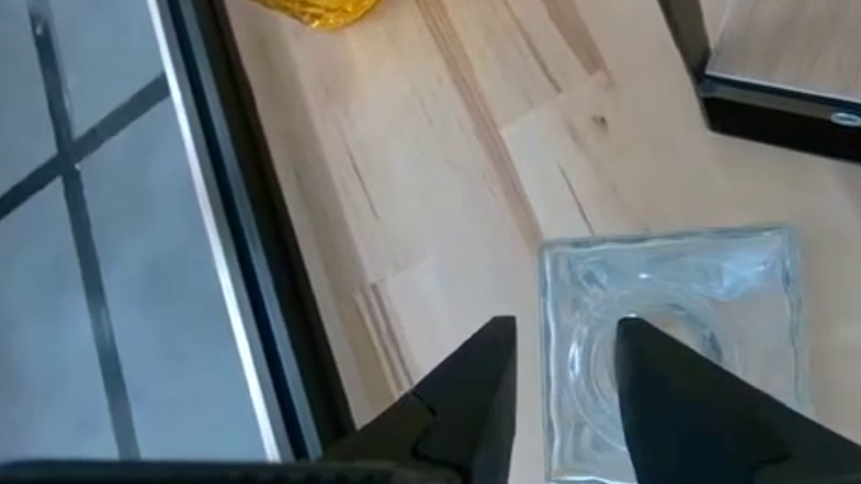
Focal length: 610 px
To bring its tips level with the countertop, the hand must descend 6.5 cm.
